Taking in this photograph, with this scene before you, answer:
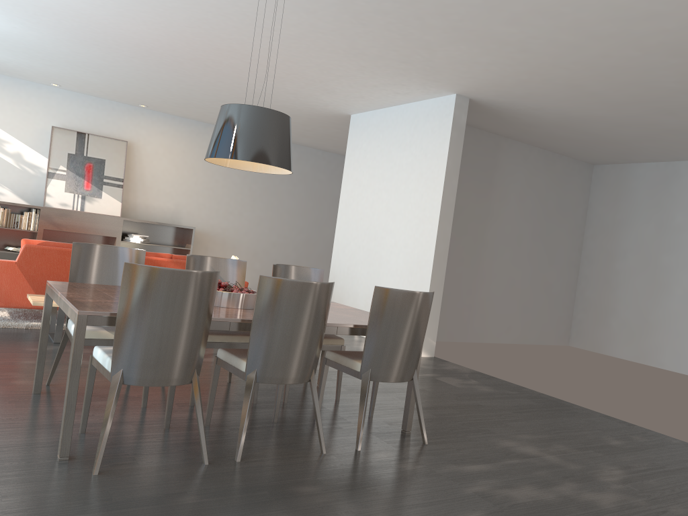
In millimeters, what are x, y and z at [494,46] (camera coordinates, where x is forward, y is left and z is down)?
(5379, -1362, -1861)

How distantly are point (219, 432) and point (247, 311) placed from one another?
0.72 meters

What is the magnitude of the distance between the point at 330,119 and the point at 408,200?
2.56m

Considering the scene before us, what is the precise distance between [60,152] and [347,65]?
5736 millimetres

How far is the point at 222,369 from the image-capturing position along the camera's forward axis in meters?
5.06

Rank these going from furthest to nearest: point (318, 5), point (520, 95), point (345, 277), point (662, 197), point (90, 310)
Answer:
point (662, 197) > point (345, 277) > point (520, 95) > point (318, 5) > point (90, 310)

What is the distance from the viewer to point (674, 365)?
346 inches

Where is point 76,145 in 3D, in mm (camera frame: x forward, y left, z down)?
(9947, 4459, -1792)

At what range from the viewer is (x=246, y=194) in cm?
1185

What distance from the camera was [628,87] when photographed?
5.98 meters

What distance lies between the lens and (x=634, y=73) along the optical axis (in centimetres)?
558

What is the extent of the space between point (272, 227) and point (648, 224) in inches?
271

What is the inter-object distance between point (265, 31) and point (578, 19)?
286cm

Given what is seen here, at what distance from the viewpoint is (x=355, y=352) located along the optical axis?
402 cm

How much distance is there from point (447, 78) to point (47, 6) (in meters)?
4.16

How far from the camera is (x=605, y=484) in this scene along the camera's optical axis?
3.49 metres

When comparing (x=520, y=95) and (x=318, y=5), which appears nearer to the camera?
(x=318, y=5)

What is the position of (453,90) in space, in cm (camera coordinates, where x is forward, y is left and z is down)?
(692, -128, -189)

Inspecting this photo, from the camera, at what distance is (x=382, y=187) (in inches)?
318

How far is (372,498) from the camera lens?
2.84 m

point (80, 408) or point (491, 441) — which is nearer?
point (80, 408)

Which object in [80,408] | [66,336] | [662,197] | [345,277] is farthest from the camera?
[662,197]

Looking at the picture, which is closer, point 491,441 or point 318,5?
point 491,441
